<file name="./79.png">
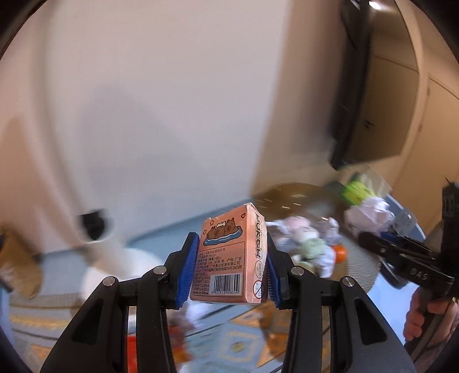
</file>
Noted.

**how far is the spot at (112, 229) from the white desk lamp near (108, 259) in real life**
Just about 9.0 cm.

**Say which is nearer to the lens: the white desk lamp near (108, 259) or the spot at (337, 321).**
The spot at (337, 321) is closer.

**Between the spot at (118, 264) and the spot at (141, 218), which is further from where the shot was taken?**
That's the spot at (141, 218).

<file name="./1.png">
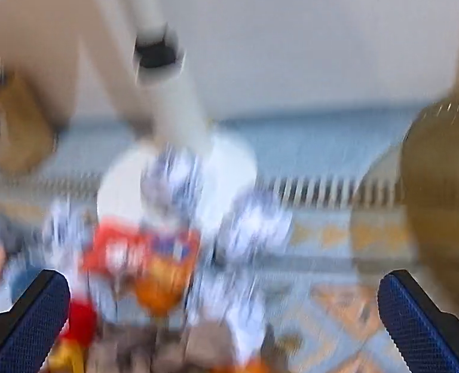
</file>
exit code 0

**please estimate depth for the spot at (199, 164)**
Estimated at 31.1 cm.

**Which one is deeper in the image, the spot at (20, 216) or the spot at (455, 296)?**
The spot at (20, 216), I'd say.

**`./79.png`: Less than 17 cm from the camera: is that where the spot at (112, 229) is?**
No

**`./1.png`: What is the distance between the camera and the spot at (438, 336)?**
The depth is 7.1 cm.

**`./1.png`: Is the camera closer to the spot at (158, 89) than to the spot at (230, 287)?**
No

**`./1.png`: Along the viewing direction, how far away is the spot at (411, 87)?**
That's 32.8 cm.

